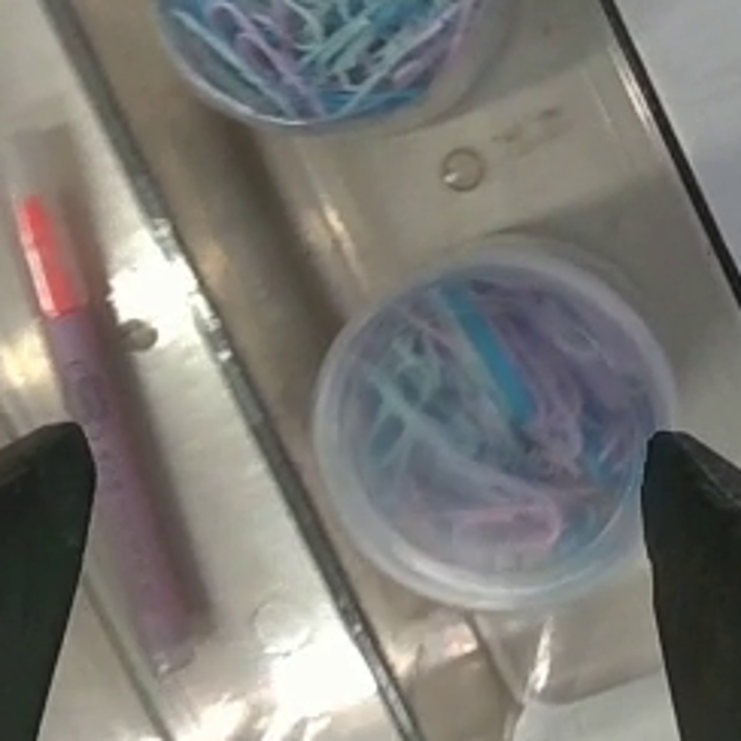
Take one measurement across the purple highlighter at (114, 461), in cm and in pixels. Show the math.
Actual size: about 11.2 cm
Edge pixels: (20, 191), (184, 661)
Size in the image = sqrt((184 - 20)^2 + (661 - 191)^2) = 498 px
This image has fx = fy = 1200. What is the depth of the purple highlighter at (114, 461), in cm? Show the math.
Distance = focal length * actual size / size in the image = 1200 * 11.2 / 498 = 27.0 cm
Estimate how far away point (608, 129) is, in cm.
23.6
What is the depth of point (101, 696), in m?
0.277
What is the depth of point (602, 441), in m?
0.198
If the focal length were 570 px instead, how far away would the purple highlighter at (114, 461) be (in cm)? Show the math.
Distance = focal length * actual size / size in the image = 570 * 11.2 / 498 = 12.8 cm
